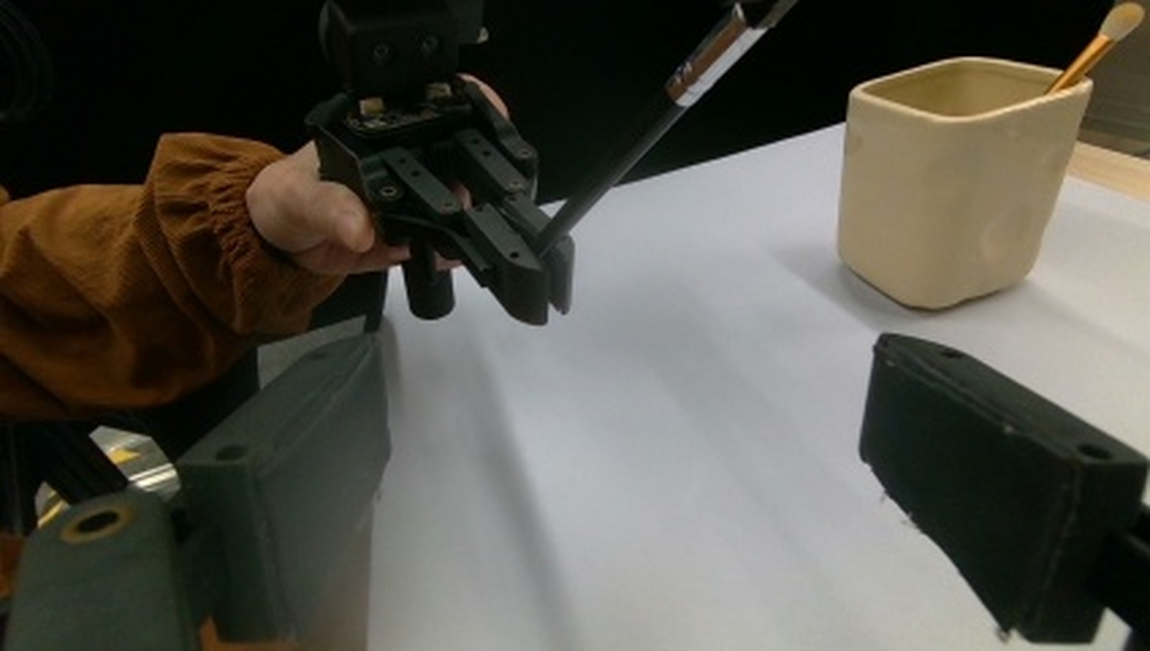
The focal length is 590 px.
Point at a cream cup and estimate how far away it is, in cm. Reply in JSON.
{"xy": [956, 177], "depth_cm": 27.1}
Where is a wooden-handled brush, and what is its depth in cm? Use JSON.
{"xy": [1102, 42], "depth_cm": 26.0}
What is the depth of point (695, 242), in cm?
43.1
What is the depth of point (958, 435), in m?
0.076
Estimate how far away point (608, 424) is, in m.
0.298
